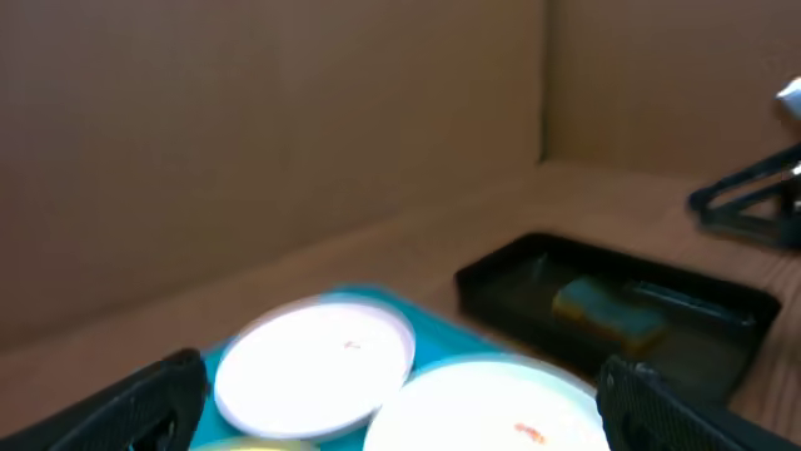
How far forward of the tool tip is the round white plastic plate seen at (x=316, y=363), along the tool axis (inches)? 9.1 in from the fingertips.
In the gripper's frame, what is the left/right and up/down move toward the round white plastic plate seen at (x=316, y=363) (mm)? Shift 84 mm left and 226 mm down.
